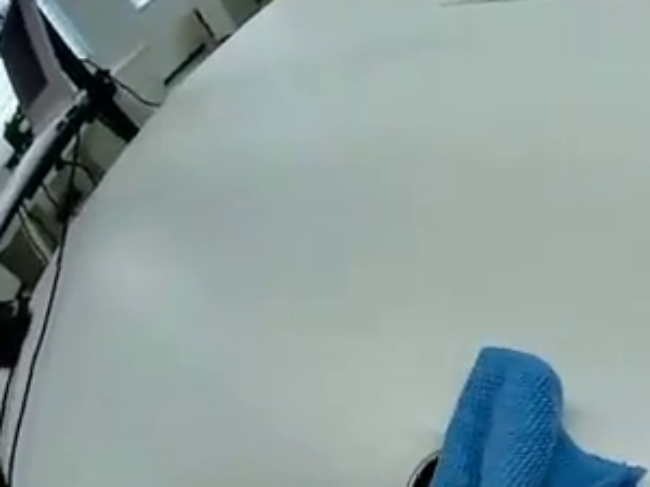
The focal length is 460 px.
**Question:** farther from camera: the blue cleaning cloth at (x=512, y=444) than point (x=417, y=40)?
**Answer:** Nope

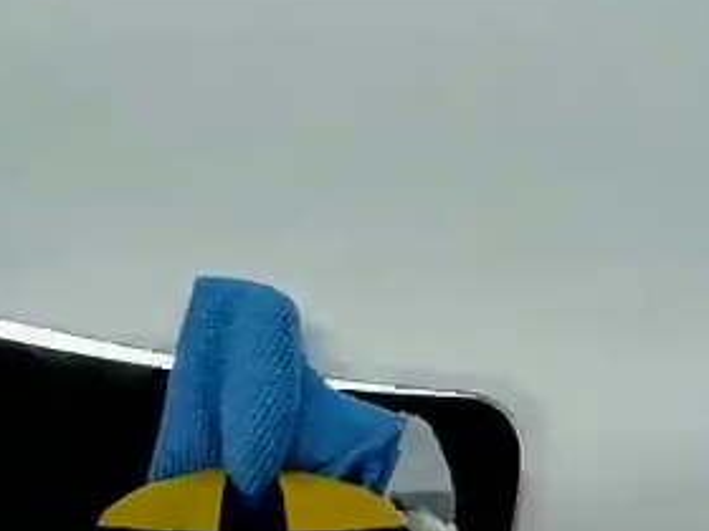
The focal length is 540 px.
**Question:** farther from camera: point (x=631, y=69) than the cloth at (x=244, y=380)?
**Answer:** Yep

